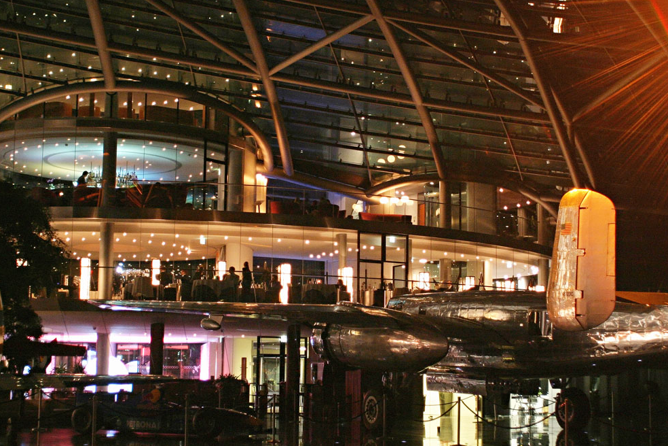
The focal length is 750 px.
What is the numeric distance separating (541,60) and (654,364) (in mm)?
22290

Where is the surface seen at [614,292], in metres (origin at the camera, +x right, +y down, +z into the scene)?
(4.41, 1.09, 11.66)

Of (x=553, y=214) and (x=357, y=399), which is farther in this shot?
(x=553, y=214)

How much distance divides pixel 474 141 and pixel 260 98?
12.9 meters

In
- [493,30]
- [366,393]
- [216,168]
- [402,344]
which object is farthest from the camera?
[216,168]

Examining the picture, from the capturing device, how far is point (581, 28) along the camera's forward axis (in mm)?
34191

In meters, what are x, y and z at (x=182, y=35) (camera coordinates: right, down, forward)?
(-7.36, -9.07, 36.57)

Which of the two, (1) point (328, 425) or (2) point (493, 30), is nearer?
(1) point (328, 425)

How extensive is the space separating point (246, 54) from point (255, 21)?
3024 mm

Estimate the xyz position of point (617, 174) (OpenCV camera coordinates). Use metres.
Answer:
(16.17, -2.77, 42.40)

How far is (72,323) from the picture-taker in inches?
1283

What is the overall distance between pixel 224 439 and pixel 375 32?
25678 mm

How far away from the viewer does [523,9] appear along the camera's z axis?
33.4 m

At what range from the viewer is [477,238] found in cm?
3835

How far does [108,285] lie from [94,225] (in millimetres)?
3625

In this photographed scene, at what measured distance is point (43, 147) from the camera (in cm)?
3683

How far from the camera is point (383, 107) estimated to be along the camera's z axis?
42.2 metres

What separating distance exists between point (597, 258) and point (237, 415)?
998 cm

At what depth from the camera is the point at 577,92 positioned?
3765cm

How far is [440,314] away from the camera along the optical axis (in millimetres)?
18490

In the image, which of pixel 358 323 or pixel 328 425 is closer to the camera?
pixel 358 323

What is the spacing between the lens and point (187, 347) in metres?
38.4

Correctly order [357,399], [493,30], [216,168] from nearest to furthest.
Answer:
[357,399], [493,30], [216,168]
